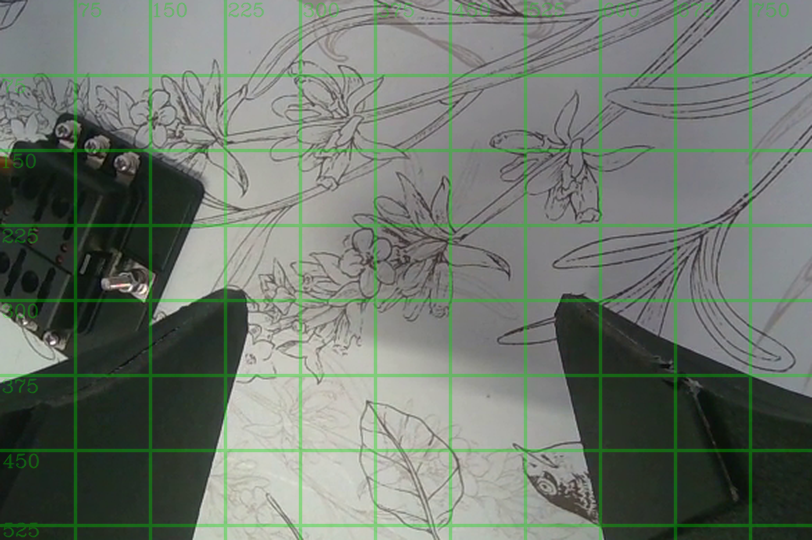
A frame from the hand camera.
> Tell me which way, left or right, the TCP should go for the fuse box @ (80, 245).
Left.
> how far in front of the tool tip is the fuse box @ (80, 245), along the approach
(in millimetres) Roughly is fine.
38 millimetres.
